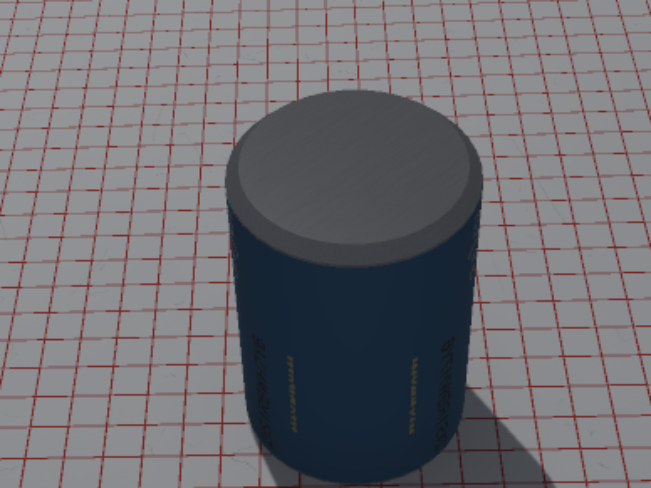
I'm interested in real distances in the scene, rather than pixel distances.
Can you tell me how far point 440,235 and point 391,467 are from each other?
9.7cm

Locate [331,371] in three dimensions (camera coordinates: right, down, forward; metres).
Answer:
(0.002, 0.037, 0.404)

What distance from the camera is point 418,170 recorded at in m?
0.39

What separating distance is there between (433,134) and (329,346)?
68 millimetres

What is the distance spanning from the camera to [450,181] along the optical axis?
0.39 metres

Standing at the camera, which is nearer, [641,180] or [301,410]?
[301,410]

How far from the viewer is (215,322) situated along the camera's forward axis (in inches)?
19.66

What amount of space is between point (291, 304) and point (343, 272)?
23 millimetres

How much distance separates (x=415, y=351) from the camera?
403mm

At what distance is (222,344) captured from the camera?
49.2 centimetres

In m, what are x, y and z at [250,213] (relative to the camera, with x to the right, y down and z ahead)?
(-0.021, -0.008, 0.382)

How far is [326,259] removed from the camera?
0.37m

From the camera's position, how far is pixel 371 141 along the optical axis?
15.78 inches

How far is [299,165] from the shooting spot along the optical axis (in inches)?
15.52

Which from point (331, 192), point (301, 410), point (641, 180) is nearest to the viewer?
point (331, 192)

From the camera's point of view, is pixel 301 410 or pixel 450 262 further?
pixel 301 410

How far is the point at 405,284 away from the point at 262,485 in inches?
4.15
